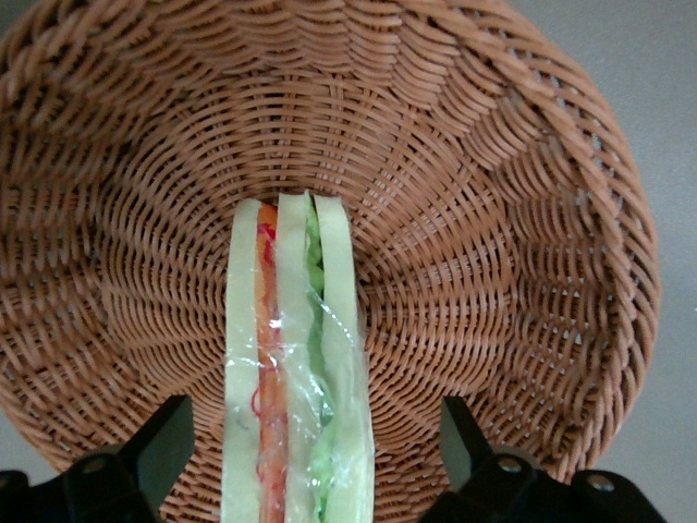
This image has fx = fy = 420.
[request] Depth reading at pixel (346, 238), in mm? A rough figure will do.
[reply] 172 millimetres
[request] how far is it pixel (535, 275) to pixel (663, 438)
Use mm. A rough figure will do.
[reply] 148 millimetres
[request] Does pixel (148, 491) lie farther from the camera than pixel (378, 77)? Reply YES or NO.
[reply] NO
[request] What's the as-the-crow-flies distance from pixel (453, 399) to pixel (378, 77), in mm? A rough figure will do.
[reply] 124 millimetres
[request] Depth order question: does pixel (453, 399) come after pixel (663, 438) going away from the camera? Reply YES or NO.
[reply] NO
